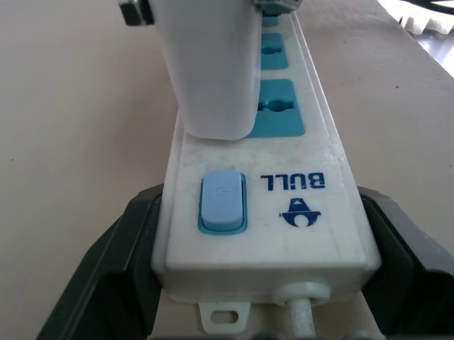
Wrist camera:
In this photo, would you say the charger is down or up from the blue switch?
Up
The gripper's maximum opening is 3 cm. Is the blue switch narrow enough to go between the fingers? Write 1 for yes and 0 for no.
1
